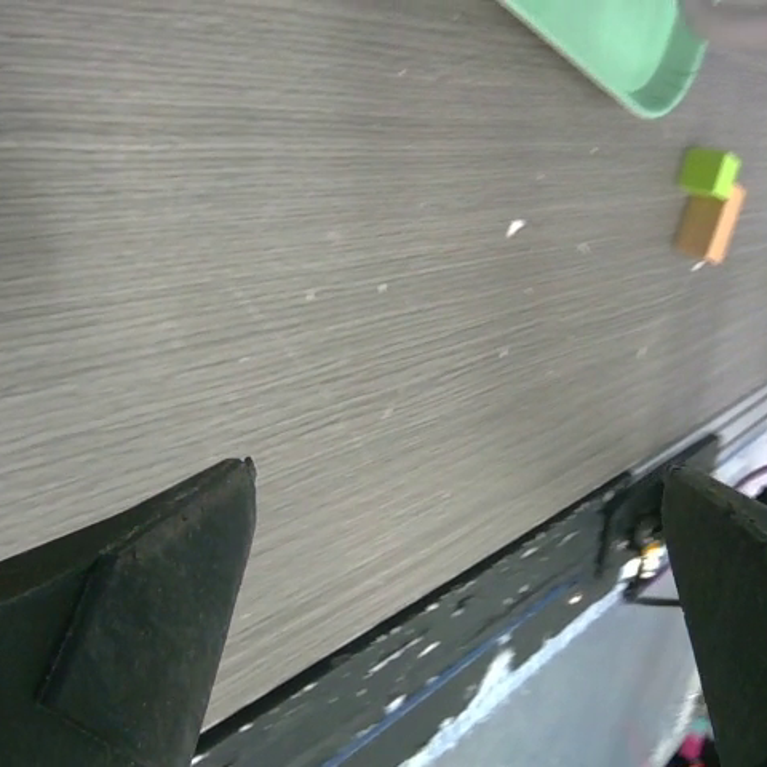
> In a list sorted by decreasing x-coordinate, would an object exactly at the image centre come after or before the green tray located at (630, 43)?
after
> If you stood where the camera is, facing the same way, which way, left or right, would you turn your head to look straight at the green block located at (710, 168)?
right
